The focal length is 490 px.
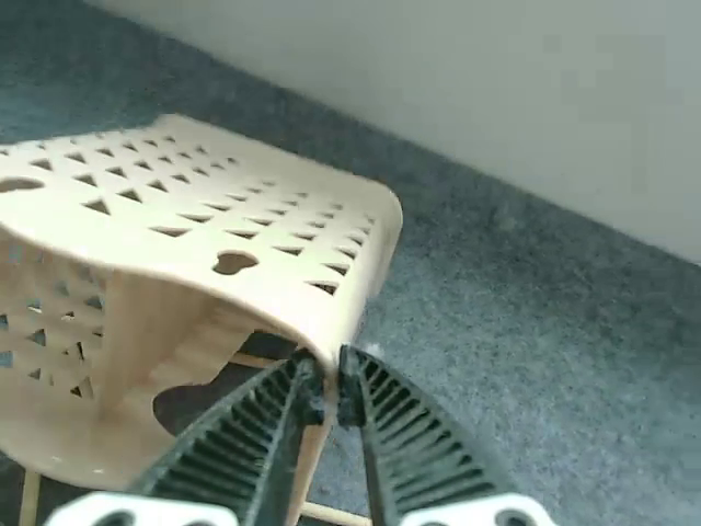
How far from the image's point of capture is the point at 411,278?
0.313 metres

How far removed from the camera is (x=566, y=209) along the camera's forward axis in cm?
37.4

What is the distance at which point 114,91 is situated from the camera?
1.218ft

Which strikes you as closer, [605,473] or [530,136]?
[605,473]

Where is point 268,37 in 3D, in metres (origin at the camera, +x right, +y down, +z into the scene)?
(-0.074, -0.177, 0.388)

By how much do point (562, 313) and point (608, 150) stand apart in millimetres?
115

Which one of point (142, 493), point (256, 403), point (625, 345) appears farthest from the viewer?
point (625, 345)

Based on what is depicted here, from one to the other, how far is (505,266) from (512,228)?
37 mm

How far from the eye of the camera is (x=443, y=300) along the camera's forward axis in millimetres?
308

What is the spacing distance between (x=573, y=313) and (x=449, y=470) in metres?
0.262

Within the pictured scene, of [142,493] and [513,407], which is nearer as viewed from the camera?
[142,493]

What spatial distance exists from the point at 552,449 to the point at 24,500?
24.8 centimetres

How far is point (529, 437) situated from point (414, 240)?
139 millimetres

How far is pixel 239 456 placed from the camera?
0.290 ft

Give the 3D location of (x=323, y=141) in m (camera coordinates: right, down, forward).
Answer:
(-0.030, -0.093, 0.378)

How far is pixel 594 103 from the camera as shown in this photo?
0.316 meters

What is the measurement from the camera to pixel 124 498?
2.87 inches

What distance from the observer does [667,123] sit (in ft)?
1.000

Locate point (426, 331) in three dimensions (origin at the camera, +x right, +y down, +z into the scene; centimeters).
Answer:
(3.8, 4.0, 29.2)

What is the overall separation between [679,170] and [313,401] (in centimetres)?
31.3

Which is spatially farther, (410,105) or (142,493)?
(410,105)

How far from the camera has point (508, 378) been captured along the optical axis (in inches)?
11.11

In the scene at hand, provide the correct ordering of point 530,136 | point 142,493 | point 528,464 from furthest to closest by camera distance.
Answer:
point 530,136 → point 528,464 → point 142,493
